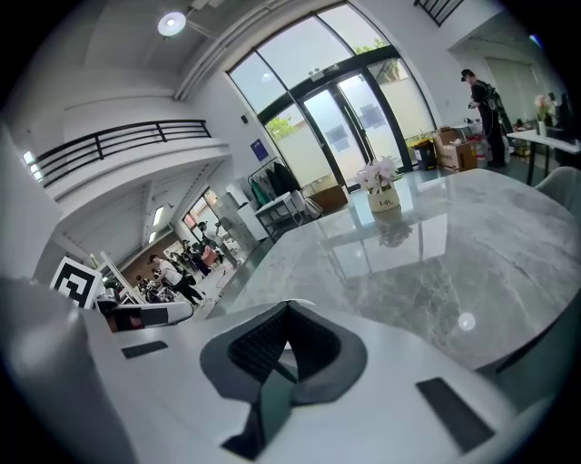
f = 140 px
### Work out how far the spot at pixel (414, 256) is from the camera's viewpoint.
The depth of the spot at pixel (414, 256) is 0.25 m.

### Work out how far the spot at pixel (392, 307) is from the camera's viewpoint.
The depth of the spot at pixel (392, 307) is 0.20 m.

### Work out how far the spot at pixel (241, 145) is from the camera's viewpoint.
The depth of the spot at pixel (241, 145) is 2.84 m.

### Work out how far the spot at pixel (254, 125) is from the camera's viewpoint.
The depth of the spot at pixel (254, 125) is 2.54 m.

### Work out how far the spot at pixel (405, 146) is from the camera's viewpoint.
The depth of the spot at pixel (405, 146) is 2.06 m.

